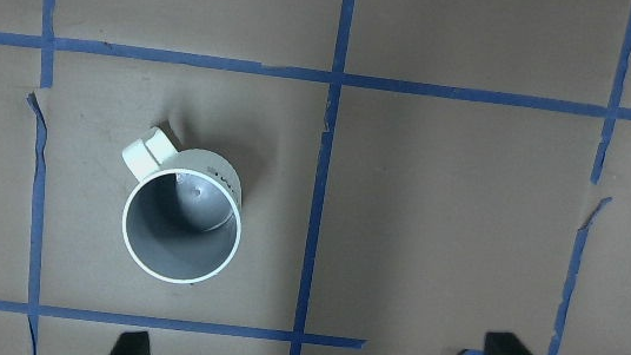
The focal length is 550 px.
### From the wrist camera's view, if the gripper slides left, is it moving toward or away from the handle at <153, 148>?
Toward.

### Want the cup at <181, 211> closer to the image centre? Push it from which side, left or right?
Left.

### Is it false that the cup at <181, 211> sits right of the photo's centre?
Yes.

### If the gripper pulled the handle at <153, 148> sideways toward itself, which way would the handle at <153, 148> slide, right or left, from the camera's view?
Right.

